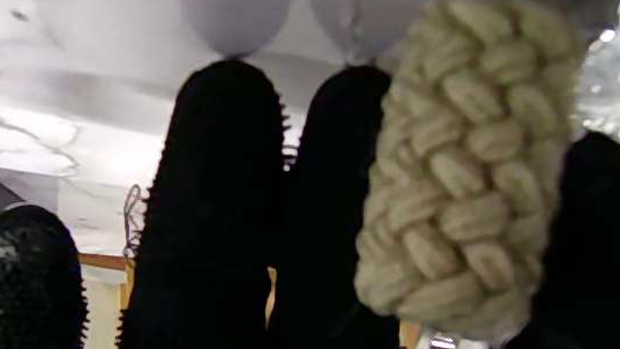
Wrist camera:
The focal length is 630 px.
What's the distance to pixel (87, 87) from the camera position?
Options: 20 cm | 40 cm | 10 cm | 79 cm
10 cm
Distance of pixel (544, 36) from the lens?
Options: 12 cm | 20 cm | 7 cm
7 cm
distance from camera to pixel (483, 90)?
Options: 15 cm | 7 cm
7 cm
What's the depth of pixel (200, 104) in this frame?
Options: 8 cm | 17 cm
8 cm
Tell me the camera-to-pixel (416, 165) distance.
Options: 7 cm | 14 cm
7 cm
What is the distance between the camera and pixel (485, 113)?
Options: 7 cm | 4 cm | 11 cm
7 cm
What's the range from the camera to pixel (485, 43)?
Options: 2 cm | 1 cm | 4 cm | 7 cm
7 cm
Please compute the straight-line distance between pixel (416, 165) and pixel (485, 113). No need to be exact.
1 cm
